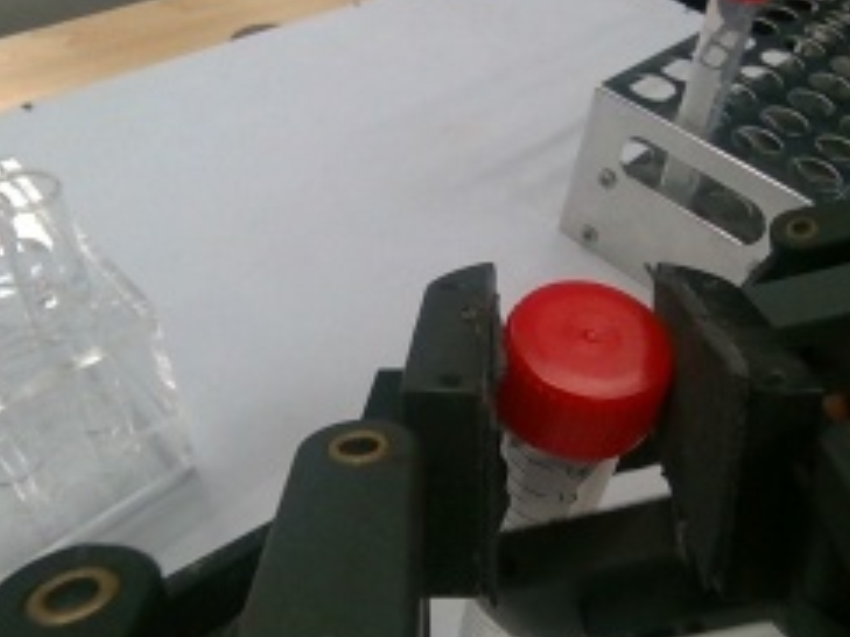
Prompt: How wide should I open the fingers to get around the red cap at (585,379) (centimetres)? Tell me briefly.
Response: 2.0 cm

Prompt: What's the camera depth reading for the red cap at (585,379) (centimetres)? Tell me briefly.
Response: The depth is 9.0 cm.

